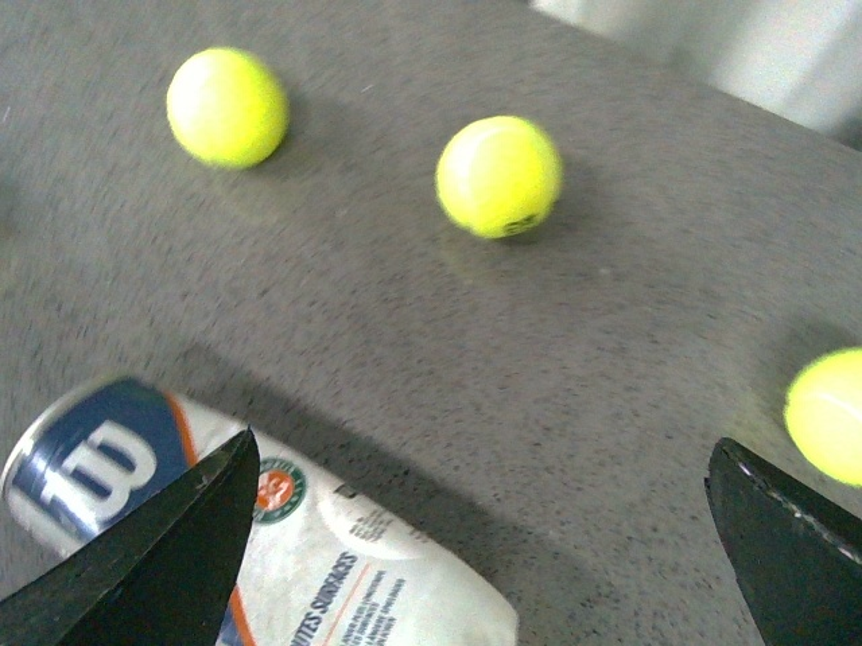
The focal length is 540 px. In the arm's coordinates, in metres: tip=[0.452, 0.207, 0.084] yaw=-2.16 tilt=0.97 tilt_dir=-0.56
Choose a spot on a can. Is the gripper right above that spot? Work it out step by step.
Can: pixel (337, 571)
Going straight down, the gripper lands at: (456, 535)
Gap right in the image ≈ -0.047 m
Gap up in the image ≈ -0.018 m
Image right, in the arm's axes = (cos(yaw), sin(yaw)) = (cos(-2.16), sin(-2.16)) = (-0.556, -0.831)
Image up, in the arm's axes = (-sin(yaw), cos(yaw)) = (0.831, -0.556)
Move = gap right × image right + gap up × image up = -0.047 × (-0.556, -0.831) + (-0.018) × (0.831, -0.556) = (0.011, 0.049) m
Goal = tip + move = (0.452, 0.207) + (0.011, 0.049) = (0.463, 0.256) m
Distance to move = √(0.011² + 0.049²) = 0.050 m
Lined up (within 0.02 m)? 0.050 ≥ 0.02, so no
